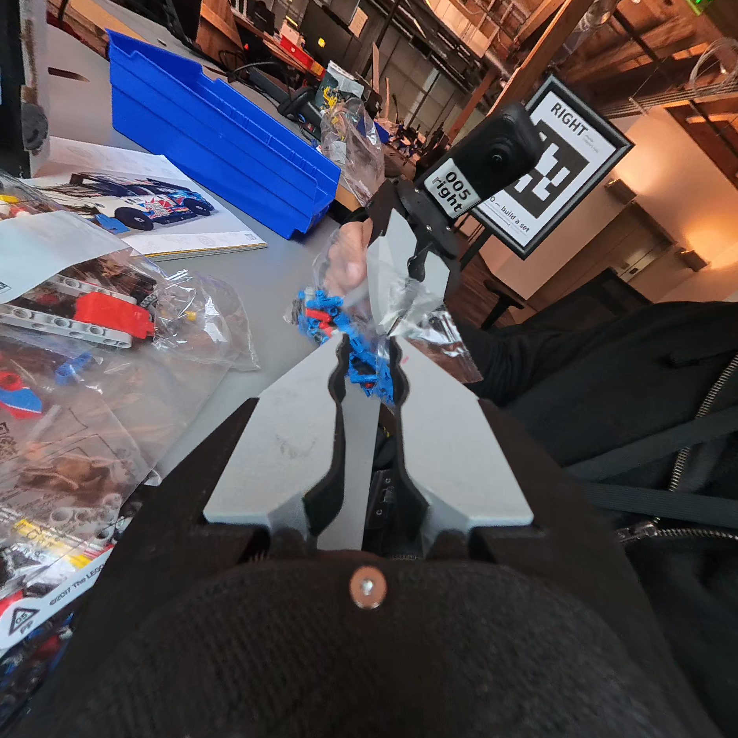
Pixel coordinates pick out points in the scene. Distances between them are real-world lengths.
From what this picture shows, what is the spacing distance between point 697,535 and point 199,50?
116.0 cm

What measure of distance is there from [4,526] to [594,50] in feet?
23.58

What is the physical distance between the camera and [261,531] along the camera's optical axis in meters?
0.06

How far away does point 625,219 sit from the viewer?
187.63 inches

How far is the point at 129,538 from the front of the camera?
6.0 centimetres

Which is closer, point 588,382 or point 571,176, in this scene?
point 588,382

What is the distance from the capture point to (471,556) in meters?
0.06

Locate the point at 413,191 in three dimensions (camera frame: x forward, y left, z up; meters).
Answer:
(0.243, -0.034, 0.138)

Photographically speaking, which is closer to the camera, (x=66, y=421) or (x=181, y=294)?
(x=66, y=421)

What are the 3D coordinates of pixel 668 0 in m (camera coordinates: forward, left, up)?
(3.026, -2.917, 3.603)

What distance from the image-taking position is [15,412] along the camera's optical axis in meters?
0.16

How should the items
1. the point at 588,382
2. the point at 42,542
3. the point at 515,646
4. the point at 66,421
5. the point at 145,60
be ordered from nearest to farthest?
the point at 515,646 < the point at 42,542 < the point at 66,421 < the point at 588,382 < the point at 145,60

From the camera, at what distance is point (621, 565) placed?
0.185 ft

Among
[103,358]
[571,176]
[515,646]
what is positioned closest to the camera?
[515,646]

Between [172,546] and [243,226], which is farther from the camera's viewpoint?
[243,226]

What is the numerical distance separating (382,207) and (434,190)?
7.8 cm

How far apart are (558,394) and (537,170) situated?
2.348ft

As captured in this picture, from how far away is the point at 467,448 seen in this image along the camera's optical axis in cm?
7.8

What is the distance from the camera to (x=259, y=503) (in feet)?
0.22

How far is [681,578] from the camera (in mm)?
174

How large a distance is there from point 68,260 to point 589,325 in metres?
1.49

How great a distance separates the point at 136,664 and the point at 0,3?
1.226 ft

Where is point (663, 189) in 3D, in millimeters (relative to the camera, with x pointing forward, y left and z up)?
(4227, -3986, 2444)
